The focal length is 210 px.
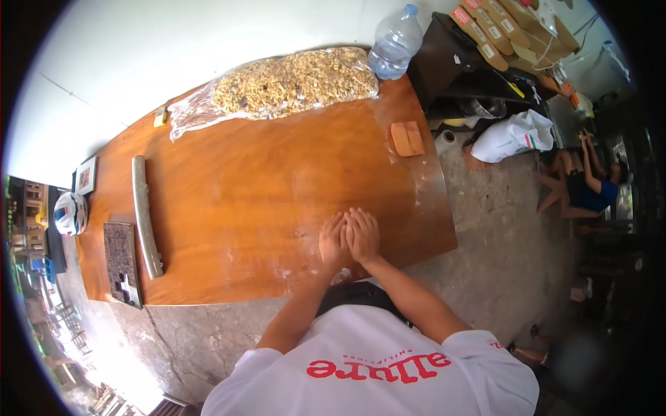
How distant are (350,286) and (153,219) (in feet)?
2.731

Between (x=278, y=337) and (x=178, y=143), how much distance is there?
799 mm

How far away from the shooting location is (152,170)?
679mm

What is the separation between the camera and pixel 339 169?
71.4 centimetres

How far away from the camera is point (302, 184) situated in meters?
0.704

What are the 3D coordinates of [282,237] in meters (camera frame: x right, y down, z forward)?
(-0.165, 0.102, 0.687)

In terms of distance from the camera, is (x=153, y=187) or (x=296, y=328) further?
(x=153, y=187)

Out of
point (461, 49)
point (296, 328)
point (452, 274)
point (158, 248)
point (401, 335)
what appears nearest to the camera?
point (401, 335)

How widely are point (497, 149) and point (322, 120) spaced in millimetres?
1382

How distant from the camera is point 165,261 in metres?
0.642

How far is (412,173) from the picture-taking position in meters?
0.722

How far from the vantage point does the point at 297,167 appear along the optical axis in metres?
0.713

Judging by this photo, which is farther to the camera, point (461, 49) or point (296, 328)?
point (461, 49)

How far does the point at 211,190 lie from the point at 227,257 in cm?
25.0

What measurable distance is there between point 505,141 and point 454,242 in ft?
3.484

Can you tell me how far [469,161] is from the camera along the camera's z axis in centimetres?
151.0

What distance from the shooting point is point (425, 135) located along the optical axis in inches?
28.83

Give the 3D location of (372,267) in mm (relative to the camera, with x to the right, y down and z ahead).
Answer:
(107, 162, 545)

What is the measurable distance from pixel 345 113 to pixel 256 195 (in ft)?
1.411

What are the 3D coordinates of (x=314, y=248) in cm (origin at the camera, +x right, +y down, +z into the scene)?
(-5.9, 13.8, 69.1)

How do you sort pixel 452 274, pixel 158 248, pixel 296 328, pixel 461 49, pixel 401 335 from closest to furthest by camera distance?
pixel 401 335
pixel 296 328
pixel 461 49
pixel 158 248
pixel 452 274

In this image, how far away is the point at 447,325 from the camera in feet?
1.039
